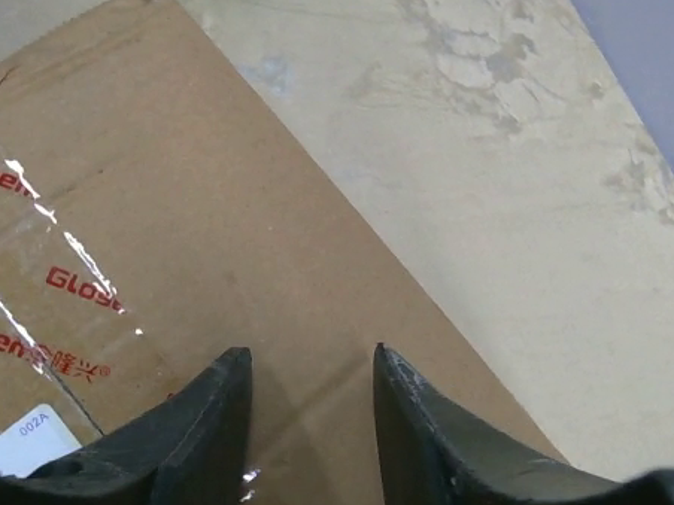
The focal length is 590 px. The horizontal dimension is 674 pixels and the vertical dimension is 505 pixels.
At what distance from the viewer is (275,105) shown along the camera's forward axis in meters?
0.385

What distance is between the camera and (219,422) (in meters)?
0.096

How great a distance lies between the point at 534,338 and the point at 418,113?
0.555ft

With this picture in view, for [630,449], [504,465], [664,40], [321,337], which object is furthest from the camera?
[664,40]

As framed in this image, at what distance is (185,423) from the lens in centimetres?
9.1

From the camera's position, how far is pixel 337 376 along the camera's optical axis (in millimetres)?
154

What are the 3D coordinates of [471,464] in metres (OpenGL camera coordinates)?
(0.018, -0.028, -0.076)

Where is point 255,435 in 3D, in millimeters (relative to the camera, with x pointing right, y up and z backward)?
(-20, -46, -143)

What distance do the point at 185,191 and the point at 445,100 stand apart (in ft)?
0.972

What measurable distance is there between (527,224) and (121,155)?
31.0cm

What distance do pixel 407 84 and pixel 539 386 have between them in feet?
0.722

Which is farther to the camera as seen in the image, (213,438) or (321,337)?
(321,337)

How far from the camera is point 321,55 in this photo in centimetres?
40.4

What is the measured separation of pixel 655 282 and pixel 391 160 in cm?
20.5

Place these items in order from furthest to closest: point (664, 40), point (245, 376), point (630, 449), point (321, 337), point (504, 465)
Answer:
point (664, 40) → point (630, 449) → point (321, 337) → point (245, 376) → point (504, 465)

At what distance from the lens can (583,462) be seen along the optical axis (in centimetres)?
36.6

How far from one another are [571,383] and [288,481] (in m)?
0.289

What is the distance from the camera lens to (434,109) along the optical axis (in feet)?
1.356

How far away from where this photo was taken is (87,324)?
0.141 m

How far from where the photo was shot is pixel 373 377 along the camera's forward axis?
14.6cm

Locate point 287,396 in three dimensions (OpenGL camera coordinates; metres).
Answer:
(-0.013, -0.037, -0.149)

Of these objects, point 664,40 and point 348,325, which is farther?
point 664,40

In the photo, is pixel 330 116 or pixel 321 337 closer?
pixel 321 337
